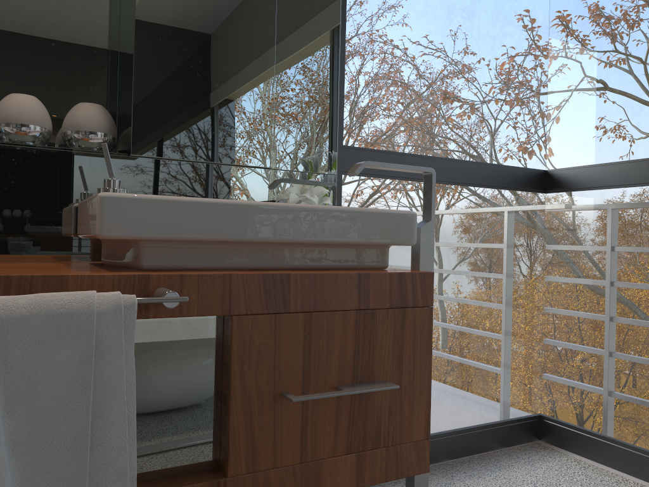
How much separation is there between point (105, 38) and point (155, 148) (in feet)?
1.39

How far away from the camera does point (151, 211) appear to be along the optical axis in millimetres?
1084

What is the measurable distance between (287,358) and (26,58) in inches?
43.4

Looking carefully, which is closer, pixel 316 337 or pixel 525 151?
pixel 316 337

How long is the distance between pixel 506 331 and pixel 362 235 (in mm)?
6110

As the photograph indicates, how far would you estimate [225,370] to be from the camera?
1.13 m

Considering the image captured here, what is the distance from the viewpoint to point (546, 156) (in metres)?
11.2

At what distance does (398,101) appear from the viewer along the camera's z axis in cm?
1490

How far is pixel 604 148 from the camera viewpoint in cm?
438

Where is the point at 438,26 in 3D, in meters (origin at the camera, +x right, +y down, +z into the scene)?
(0.91, -1.67, 4.46)

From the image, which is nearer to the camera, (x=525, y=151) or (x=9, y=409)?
(x=9, y=409)

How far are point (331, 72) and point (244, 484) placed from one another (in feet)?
3.92

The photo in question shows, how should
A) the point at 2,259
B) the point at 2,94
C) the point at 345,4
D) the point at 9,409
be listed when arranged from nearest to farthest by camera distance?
the point at 9,409, the point at 2,259, the point at 2,94, the point at 345,4

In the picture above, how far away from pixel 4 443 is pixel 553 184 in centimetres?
202

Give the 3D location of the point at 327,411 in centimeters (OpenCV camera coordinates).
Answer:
(1, 37, 121)

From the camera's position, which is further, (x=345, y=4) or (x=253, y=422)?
(x=345, y=4)

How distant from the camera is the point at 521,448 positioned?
2159 mm

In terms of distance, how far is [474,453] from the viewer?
81.6 inches

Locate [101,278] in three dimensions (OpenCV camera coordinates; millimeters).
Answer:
(-390, 70, 984)

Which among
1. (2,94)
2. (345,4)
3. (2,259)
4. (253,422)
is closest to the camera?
(253,422)

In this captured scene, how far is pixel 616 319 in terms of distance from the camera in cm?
613

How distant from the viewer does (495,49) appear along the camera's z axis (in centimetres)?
452

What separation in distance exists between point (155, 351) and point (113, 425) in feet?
0.63
